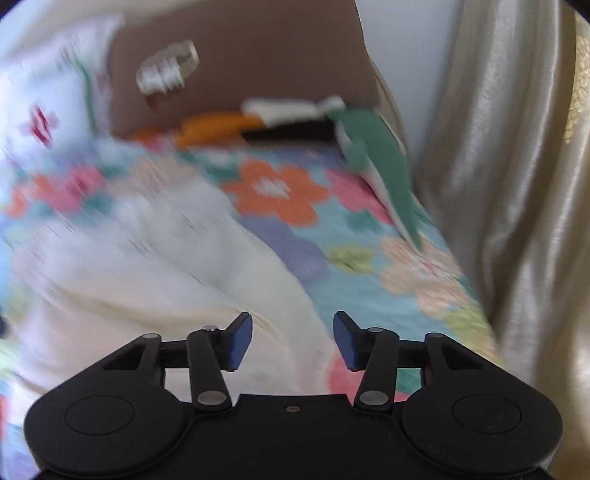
<question>The spot at pixel (434, 152) is how far from the camera?</question>
<answer>68.6 centimetres</answer>
<question>Guess how far the spot at pixel (196, 174) is from the lens.</question>
<answer>46.1 centimetres</answer>
<question>How much depth separates the spot at pixel (443, 266) from the spot at pixel (111, 200)?</question>
<answer>5.3 centimetres</answer>
<question>In terms of depth, which comes first from the camera: the spot at pixel (465, 143) or the spot at pixel (277, 455)?</question>
<answer>the spot at pixel (277, 455)</answer>
<question>From this vantage point, how far off is the spot at pixel (381, 445)?</question>
<answer>4.3 centimetres</answer>
